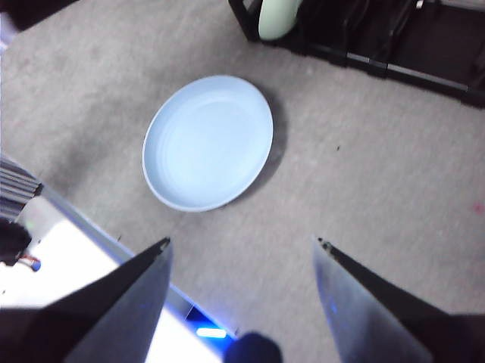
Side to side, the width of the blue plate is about 201 mm.
